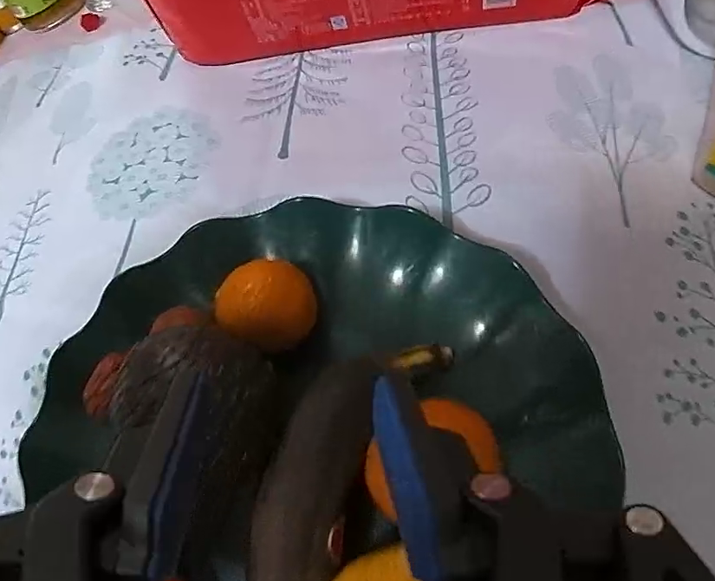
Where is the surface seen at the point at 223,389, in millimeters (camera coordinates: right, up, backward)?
(-41, -31, -160)

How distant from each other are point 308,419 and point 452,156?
0.500ft

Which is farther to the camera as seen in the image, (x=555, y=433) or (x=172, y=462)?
(x=555, y=433)

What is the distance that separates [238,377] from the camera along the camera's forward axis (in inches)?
6.46

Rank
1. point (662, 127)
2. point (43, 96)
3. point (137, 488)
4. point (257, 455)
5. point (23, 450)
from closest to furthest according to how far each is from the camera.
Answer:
point (137, 488) → point (257, 455) → point (23, 450) → point (662, 127) → point (43, 96)

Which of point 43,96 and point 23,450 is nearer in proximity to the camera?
point 23,450

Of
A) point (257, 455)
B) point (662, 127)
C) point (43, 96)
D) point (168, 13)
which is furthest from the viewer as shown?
point (43, 96)

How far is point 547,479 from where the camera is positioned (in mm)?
174

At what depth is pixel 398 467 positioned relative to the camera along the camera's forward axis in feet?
0.324

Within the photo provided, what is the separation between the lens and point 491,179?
0.814ft

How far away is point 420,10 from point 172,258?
0.200 m

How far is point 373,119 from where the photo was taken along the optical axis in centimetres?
27.5

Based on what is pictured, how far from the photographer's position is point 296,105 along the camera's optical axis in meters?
0.288

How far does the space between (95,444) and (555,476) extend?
18.7 centimetres

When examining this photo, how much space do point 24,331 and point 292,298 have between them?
165mm

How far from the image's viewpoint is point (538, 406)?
7.31 inches

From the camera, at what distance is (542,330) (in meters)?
0.190

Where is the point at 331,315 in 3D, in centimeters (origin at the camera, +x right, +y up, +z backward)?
(-1.1, -1.0, -22.2)

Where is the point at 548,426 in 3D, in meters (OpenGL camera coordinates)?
(0.071, -0.050, -0.182)

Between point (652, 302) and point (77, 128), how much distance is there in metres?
0.356

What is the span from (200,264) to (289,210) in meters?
0.047

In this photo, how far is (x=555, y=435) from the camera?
179mm

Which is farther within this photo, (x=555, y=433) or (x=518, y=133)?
(x=518, y=133)
